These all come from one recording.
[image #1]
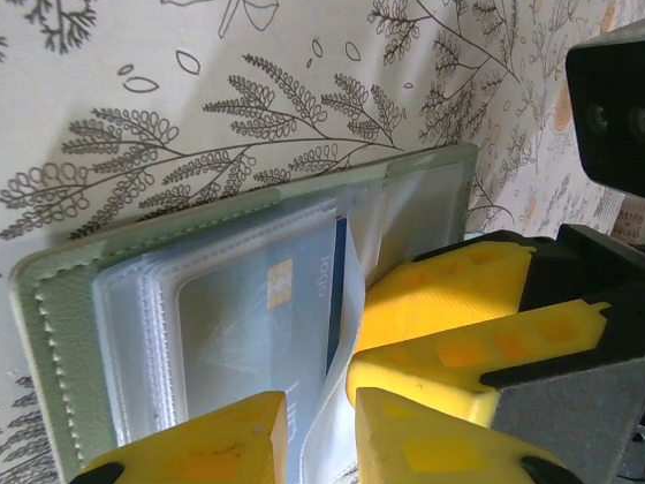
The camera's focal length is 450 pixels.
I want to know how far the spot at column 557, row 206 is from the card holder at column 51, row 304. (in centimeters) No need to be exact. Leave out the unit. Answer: 33
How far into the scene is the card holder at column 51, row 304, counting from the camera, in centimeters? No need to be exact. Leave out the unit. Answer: 8
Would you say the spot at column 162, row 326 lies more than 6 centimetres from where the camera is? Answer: yep
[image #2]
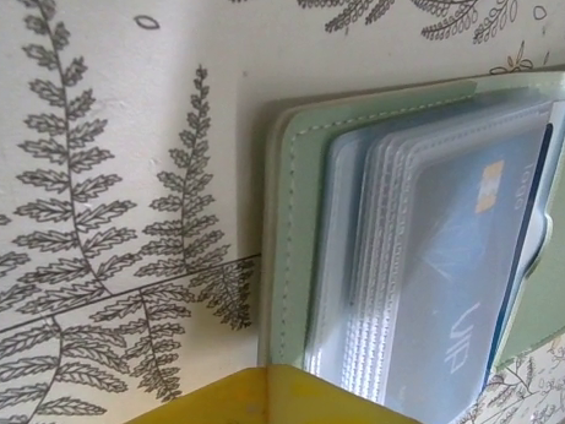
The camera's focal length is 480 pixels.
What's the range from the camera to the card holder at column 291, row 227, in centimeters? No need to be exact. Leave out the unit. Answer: 8
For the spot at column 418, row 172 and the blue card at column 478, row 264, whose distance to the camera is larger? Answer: blue card at column 478, row 264
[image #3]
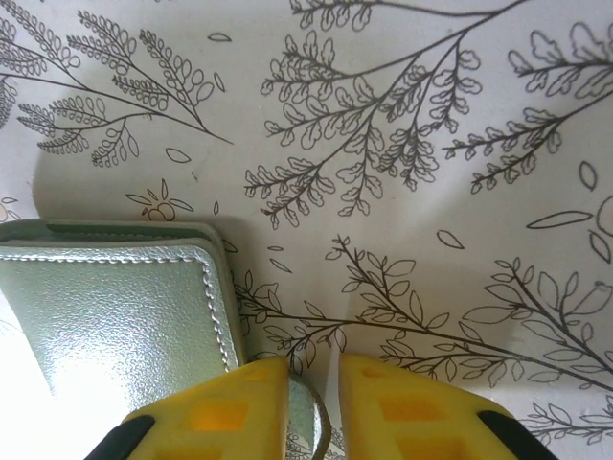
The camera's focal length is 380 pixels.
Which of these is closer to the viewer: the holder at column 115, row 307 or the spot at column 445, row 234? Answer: spot at column 445, row 234
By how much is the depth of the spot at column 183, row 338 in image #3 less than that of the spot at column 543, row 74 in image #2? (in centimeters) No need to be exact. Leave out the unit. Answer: 3
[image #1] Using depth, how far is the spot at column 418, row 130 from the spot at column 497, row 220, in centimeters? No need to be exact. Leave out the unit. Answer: 11
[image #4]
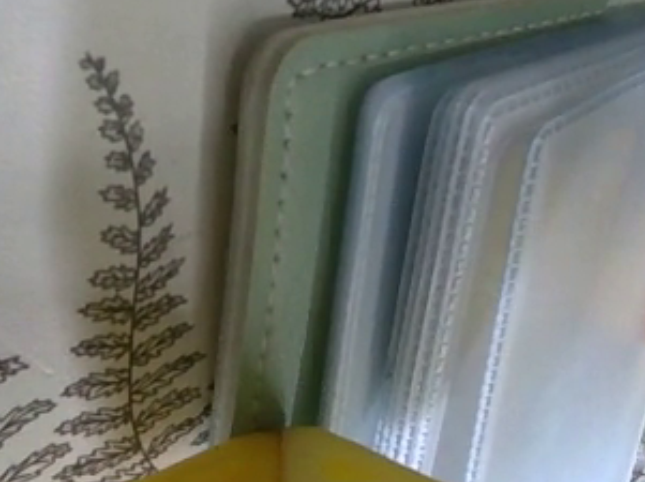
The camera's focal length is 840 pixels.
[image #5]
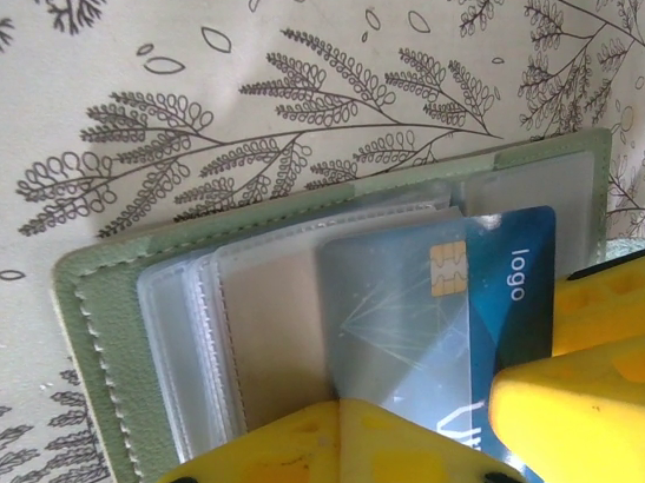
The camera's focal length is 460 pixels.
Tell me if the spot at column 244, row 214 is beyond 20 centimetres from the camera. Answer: nope
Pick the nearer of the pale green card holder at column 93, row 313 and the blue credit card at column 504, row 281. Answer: pale green card holder
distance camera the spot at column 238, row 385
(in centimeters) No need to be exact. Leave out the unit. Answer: 9
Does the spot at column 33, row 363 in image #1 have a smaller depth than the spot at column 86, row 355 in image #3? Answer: yep
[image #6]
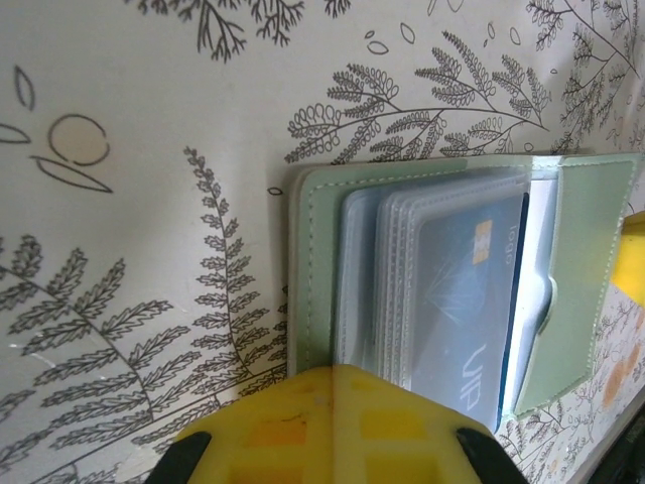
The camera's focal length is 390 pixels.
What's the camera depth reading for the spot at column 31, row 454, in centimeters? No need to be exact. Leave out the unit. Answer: 6
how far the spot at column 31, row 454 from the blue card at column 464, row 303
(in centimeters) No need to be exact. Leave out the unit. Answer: 10
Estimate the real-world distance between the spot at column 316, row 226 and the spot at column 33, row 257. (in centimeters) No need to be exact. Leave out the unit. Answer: 5
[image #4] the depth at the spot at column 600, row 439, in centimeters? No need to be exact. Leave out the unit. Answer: 15
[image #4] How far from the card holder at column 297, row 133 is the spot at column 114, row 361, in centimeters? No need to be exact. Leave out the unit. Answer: 3
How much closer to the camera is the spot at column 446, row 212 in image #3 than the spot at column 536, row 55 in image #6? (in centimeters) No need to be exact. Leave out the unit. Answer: 6
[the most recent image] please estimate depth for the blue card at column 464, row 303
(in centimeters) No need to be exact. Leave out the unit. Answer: 11
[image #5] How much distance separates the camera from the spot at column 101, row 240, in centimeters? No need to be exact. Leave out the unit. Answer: 7
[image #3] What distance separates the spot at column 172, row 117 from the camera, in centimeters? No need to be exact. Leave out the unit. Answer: 8
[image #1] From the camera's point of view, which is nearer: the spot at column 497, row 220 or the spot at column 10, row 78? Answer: spot at column 10, row 78
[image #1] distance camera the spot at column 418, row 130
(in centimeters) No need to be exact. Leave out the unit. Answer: 15
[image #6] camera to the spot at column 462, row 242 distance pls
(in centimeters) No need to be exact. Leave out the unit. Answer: 10
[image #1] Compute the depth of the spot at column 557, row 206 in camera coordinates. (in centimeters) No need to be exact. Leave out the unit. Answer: 32
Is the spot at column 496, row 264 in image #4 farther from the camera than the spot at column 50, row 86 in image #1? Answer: yep
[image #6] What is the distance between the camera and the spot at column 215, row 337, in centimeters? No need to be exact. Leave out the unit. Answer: 8
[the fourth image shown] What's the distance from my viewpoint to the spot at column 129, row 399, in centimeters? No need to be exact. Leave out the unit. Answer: 8
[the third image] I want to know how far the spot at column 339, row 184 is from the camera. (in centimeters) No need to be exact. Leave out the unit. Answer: 7
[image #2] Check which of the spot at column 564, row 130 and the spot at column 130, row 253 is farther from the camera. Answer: spot at column 564, row 130
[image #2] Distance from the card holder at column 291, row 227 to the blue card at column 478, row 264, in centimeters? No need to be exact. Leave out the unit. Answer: 6
